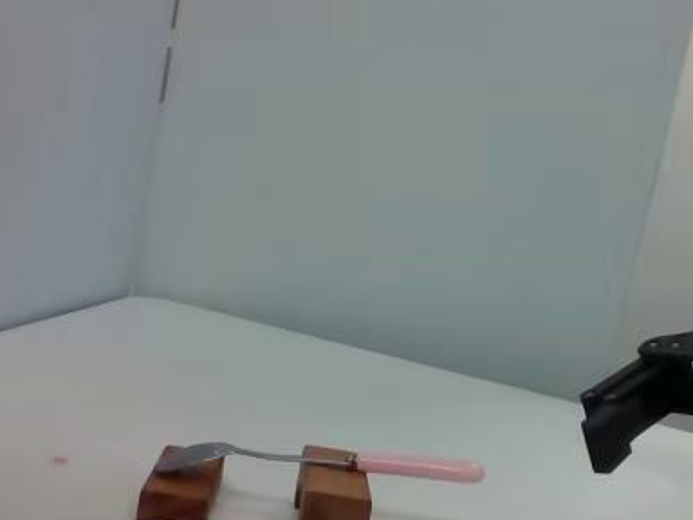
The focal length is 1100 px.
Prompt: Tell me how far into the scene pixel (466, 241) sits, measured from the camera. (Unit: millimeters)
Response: Estimated at 843 millimetres.

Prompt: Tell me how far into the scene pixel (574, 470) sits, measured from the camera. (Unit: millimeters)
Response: Estimated at 655 millimetres.

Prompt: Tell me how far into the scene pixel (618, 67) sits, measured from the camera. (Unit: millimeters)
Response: Estimated at 805 millimetres.

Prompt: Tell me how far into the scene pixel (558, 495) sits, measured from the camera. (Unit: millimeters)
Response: Estimated at 606 millimetres.

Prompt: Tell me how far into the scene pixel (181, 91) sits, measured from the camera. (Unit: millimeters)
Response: Estimated at 880 millimetres.

